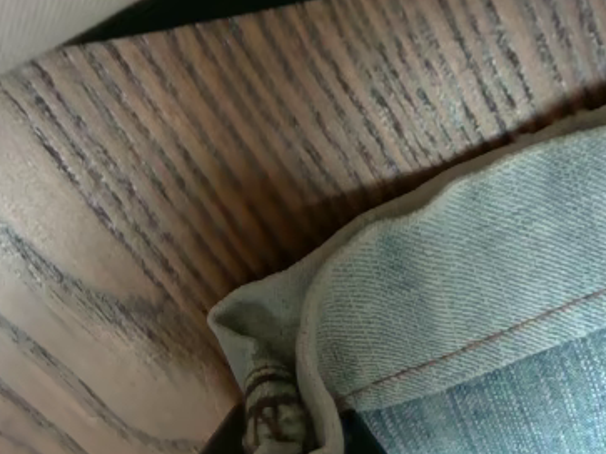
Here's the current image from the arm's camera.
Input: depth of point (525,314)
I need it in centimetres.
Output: The camera is 8.4 centimetres from point (525,314).
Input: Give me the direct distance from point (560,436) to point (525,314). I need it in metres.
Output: The distance is about 0.029 metres.
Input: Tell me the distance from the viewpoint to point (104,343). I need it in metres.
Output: It's roughly 0.087 metres from the lens.
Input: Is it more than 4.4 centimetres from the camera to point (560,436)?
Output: yep
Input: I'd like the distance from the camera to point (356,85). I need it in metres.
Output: The depth is 0.074 metres.
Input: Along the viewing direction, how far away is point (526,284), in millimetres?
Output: It's 82 millimetres away.
